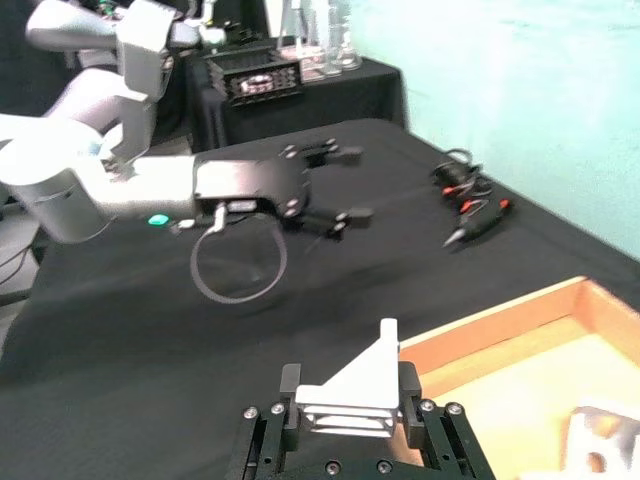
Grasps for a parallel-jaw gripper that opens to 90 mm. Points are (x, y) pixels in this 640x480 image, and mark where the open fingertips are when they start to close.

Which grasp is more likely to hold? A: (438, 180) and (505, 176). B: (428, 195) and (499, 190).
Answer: B

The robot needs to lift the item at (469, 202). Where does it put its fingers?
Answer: [[434, 193], [506, 192]]

